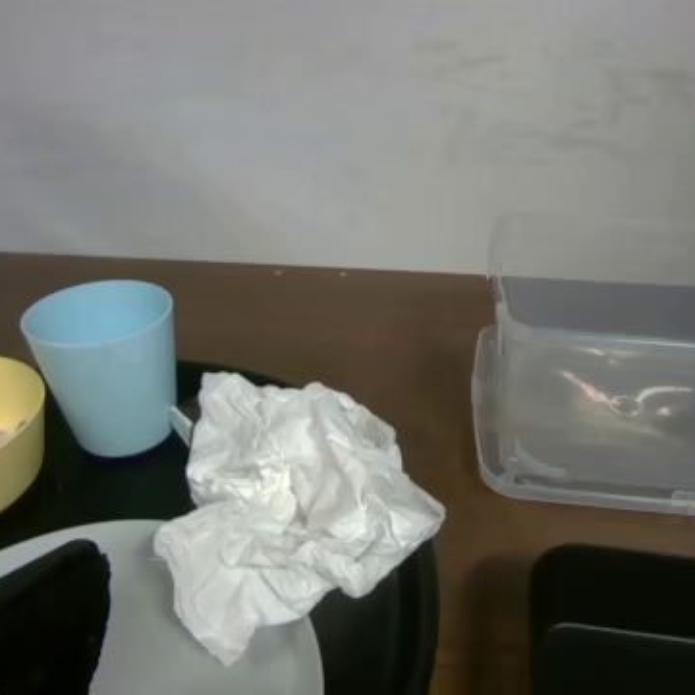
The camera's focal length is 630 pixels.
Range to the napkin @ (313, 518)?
27.0 centimetres.
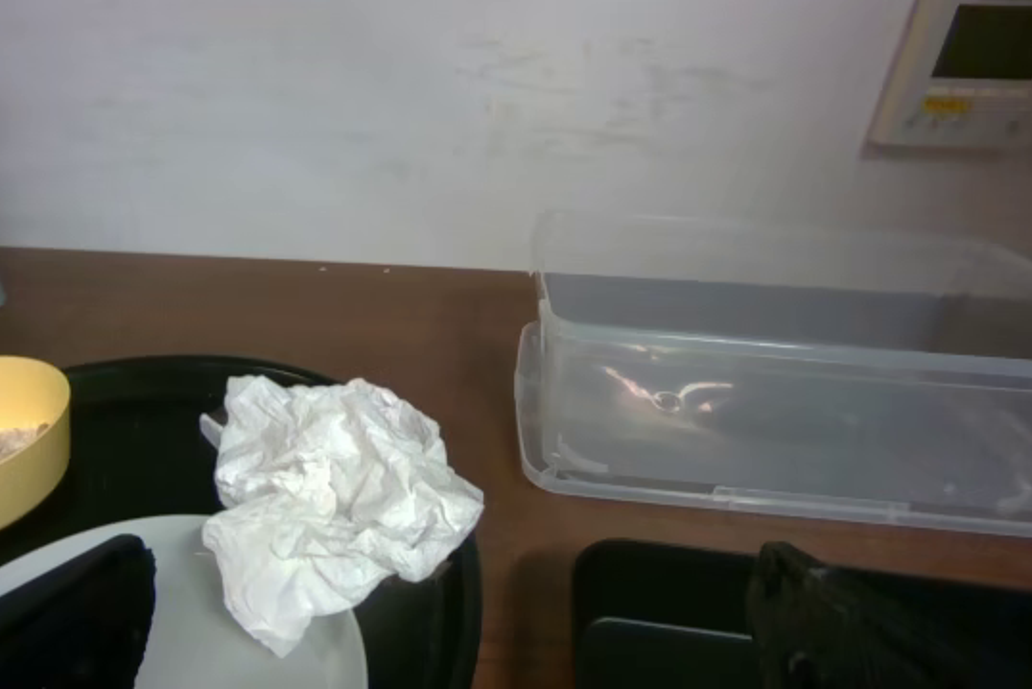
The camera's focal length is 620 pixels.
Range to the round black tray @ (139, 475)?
34.7 centimetres.
